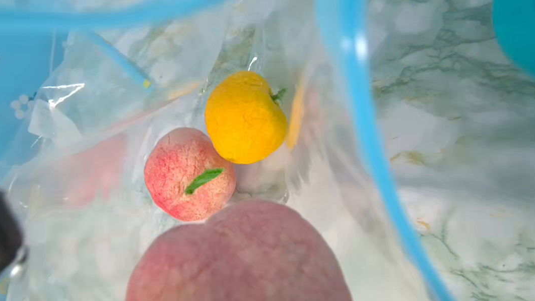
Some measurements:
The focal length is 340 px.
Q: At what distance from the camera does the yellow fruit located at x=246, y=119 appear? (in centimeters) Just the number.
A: 24.9
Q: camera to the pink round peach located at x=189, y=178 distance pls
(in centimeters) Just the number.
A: 27.9
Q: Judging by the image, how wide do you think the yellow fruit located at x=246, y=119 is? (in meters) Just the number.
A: 0.056
